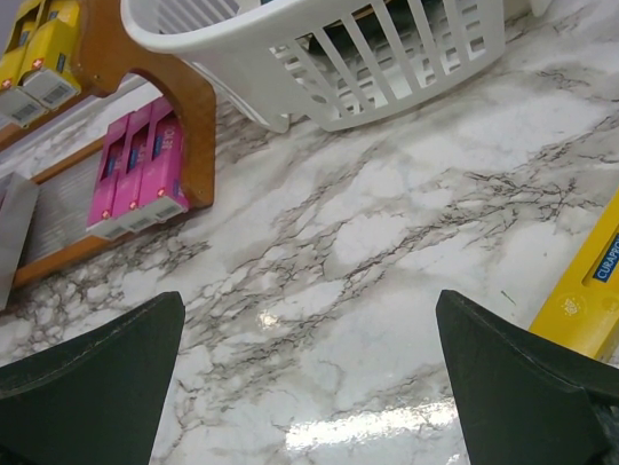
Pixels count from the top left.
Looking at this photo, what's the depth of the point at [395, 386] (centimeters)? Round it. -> It's roughly 31 centimeters from the lens.
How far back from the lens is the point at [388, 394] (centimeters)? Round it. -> 31 centimeters or so.
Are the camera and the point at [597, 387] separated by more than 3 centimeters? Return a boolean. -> true
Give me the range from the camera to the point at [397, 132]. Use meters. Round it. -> Maybe 0.40 meters.
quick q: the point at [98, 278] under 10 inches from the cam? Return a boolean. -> false
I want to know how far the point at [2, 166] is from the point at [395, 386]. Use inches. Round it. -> My estimate is 33 inches.
